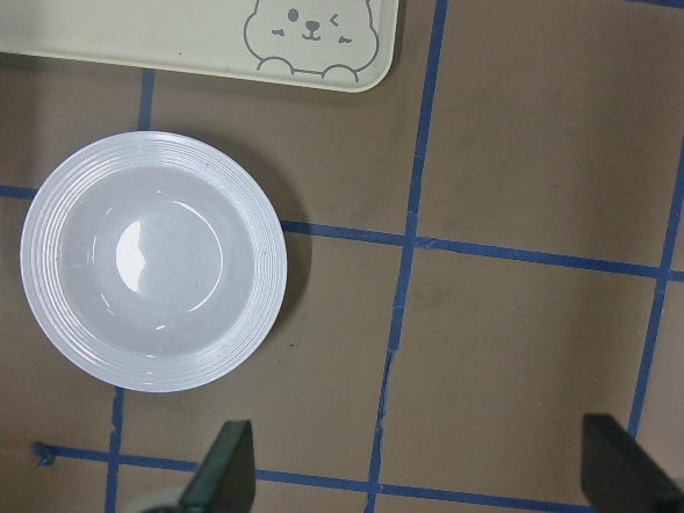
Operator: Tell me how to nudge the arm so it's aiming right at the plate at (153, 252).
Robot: 0.208 m left / 0.007 m up
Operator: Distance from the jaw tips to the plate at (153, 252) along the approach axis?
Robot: 0.320 m
